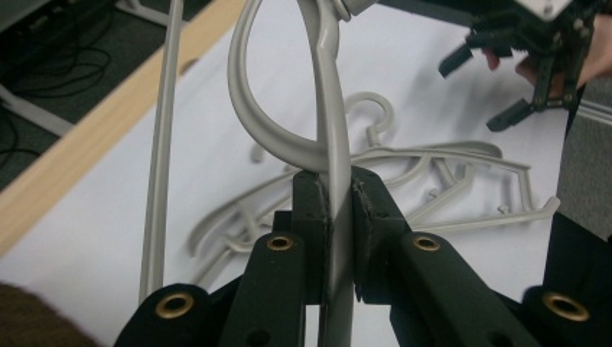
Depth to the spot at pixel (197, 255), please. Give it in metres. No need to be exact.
0.33
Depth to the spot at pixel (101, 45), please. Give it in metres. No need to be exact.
1.58
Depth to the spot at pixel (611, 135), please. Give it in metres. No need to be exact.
1.21
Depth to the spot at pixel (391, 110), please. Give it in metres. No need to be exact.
0.40
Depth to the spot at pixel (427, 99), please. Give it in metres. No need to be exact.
0.43
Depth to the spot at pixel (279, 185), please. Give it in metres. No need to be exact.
0.37
